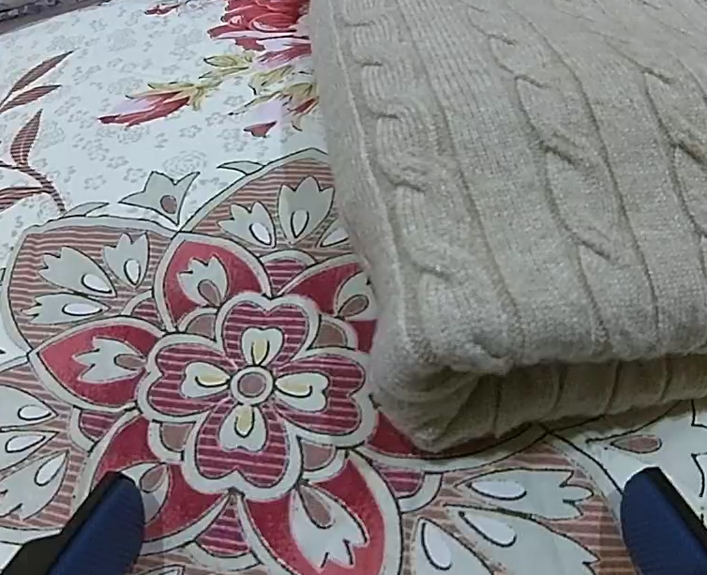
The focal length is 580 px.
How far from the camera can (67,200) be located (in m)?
0.17

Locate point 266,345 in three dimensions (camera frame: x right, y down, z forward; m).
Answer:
(-0.020, 0.013, 0.133)

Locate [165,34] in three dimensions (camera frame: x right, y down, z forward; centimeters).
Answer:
(-8.9, -11.9, 24.3)

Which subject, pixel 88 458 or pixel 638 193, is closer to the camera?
pixel 638 193

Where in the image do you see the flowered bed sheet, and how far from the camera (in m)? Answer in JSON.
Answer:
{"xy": [32, 291], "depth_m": 0.151}

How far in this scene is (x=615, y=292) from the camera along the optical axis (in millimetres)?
93

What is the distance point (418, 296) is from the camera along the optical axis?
3.61 inches

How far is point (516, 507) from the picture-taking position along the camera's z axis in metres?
0.11

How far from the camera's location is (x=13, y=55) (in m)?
0.25

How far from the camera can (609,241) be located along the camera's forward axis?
9.5cm

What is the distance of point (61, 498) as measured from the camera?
0.11 m

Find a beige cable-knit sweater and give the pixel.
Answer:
[651,178]

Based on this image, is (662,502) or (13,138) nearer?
(662,502)

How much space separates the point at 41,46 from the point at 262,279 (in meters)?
0.22

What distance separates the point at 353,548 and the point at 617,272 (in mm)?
71

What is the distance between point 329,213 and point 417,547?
0.09 metres

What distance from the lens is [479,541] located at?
0.10m

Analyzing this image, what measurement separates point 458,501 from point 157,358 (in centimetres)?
7.7

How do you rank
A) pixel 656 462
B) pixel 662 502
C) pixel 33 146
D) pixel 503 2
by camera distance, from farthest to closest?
pixel 33 146, pixel 503 2, pixel 656 462, pixel 662 502
